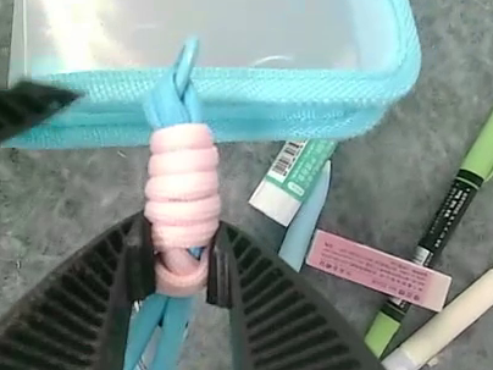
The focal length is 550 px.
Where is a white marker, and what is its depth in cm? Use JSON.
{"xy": [458, 324], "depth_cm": 24.9}
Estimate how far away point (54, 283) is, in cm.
10.4
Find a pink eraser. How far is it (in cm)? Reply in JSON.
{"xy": [378, 271], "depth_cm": 23.4}
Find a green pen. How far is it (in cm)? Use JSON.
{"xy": [452, 203], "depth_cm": 25.0}
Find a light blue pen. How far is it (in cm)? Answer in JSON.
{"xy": [299, 209], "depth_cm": 23.8}
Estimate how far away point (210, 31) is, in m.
0.214
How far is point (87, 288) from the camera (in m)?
0.105
